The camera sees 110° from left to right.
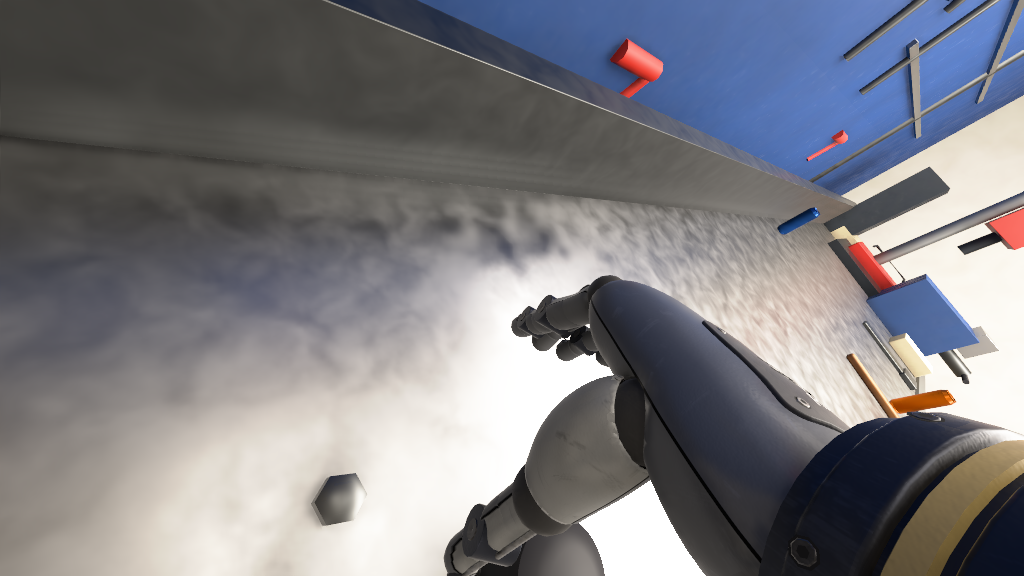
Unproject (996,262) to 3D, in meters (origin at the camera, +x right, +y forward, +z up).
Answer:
(4.720, 3.493, 0.248)

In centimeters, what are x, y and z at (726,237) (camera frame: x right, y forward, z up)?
(82.5, 137.9, 19.4)

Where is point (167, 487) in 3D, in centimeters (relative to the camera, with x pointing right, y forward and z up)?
(-27.1, 28.3, -15.7)

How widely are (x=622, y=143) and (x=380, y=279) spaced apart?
56.1 centimetres

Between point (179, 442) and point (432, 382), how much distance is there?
23.1cm

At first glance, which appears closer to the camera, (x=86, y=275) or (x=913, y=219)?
(x=86, y=275)

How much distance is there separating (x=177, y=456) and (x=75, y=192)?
0.892 ft

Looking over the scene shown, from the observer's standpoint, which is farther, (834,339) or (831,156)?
(831,156)

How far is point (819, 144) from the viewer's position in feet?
6.97

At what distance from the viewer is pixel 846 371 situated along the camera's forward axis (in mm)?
1403

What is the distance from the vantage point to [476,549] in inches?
4.88

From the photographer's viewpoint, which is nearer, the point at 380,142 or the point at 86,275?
the point at 86,275

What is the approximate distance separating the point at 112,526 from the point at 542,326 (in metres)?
0.35

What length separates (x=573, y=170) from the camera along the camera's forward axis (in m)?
0.76

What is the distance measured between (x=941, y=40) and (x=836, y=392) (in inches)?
60.99

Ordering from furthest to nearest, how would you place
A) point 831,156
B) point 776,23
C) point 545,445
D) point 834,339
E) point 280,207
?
1. point 831,156
2. point 834,339
3. point 776,23
4. point 280,207
5. point 545,445

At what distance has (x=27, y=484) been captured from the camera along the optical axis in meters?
0.25

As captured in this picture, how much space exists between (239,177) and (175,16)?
6.68 inches

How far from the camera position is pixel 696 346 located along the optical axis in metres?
0.09

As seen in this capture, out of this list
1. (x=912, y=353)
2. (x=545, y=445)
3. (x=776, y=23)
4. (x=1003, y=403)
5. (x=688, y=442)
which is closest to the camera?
(x=688, y=442)

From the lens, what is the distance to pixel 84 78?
0.32m

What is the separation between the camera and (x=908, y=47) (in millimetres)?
1452

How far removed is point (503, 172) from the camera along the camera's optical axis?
2.206 ft
